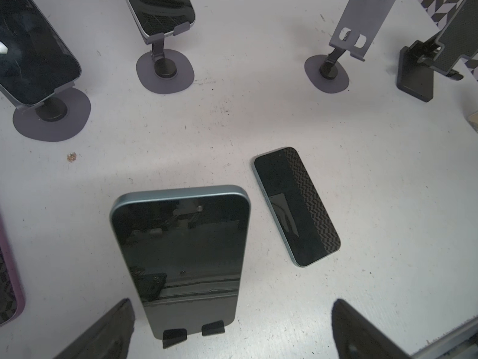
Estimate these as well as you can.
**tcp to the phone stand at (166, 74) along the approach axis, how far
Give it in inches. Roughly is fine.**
11 inches

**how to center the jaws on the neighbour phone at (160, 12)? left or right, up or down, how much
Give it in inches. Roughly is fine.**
3 inches left, 6 inches up

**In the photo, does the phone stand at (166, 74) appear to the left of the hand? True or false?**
true

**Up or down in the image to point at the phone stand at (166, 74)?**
up

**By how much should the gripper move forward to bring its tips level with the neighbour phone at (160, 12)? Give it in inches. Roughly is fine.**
10 inches

